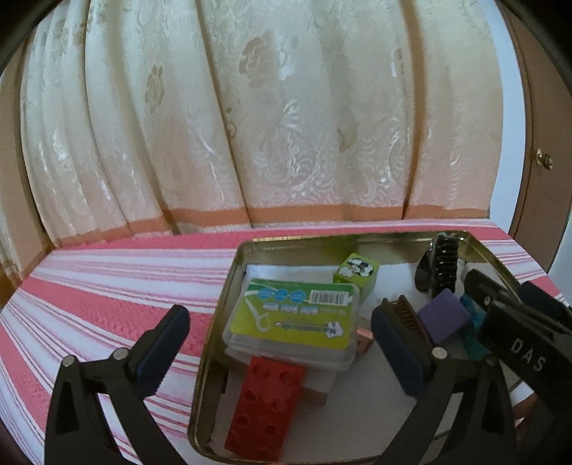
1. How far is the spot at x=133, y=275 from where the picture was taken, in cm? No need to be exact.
27 cm
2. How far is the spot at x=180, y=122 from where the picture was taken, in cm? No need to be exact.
26 cm
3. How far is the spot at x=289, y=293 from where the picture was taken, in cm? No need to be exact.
13 cm
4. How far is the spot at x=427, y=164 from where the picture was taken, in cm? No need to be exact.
27 cm
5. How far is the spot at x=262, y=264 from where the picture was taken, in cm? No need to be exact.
24 cm
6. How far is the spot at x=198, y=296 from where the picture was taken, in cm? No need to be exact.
23 cm
